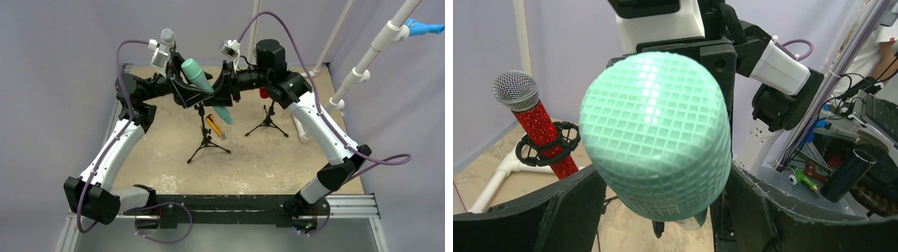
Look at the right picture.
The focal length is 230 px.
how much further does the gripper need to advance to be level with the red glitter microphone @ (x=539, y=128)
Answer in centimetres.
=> about 14.4 cm
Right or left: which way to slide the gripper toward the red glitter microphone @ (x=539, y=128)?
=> left
